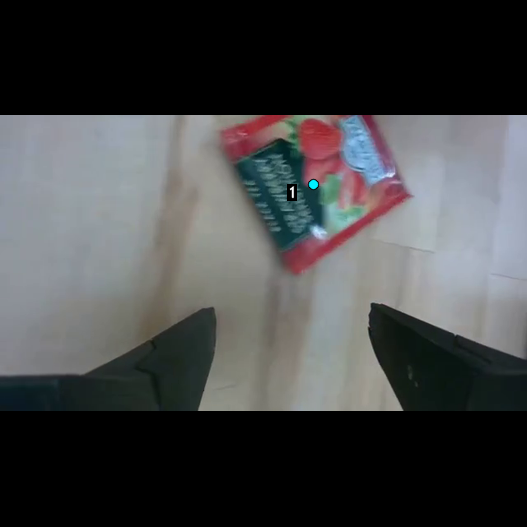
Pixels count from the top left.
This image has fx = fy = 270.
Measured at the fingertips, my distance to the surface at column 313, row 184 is 5.8 centimeters.
